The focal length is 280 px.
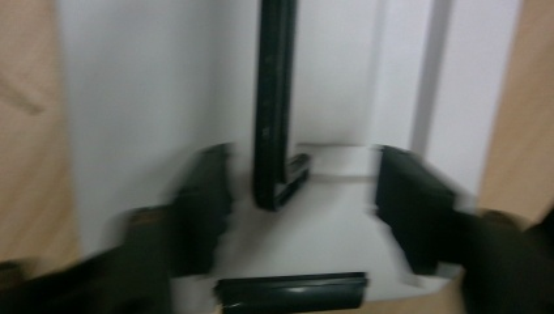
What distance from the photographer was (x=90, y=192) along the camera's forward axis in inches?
4.42

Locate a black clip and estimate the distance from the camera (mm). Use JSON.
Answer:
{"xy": [292, 291], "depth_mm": 132}

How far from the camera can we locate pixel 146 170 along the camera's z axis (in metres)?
0.115

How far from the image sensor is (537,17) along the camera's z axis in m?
0.148

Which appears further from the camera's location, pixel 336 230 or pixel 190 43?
pixel 336 230

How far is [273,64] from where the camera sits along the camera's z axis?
2.86 inches

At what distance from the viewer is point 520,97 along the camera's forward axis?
0.511 ft

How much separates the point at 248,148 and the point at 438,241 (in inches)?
3.00

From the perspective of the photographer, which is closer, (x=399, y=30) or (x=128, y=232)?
(x=128, y=232)

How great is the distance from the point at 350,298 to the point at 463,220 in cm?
8.6

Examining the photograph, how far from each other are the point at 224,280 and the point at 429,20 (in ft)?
0.489

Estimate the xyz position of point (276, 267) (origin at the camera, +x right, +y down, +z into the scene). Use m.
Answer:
(0.000, 0.052, 0.133)

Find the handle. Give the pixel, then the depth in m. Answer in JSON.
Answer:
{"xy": [272, 118], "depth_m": 0.076}

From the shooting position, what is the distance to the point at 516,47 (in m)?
0.149

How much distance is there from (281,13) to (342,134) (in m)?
0.070

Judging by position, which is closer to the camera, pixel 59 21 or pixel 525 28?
pixel 59 21

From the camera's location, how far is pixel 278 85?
0.244ft

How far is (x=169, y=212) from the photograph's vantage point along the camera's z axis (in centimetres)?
6.8

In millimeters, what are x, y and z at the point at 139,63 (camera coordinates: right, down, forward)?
(-52, -35, 107)
